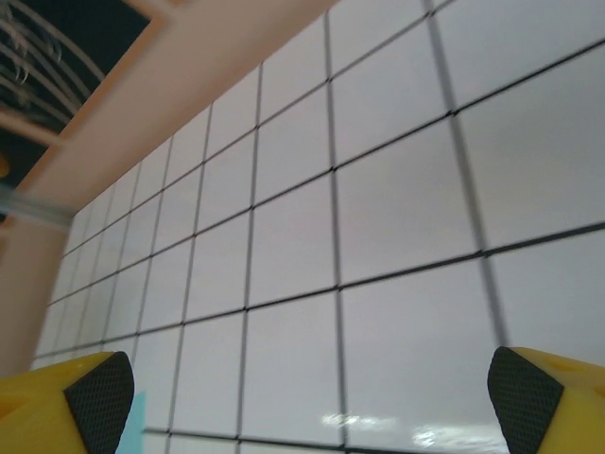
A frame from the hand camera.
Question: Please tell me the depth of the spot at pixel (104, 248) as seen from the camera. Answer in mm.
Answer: 623 mm.

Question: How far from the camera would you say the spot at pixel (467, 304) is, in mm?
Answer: 203 mm.

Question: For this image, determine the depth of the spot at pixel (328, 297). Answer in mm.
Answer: 269 mm.

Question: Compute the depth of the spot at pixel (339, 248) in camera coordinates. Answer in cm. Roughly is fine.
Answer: 28 cm.

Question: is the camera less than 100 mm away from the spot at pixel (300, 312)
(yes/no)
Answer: No.

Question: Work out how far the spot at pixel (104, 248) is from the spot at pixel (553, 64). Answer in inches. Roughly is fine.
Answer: 25 in.

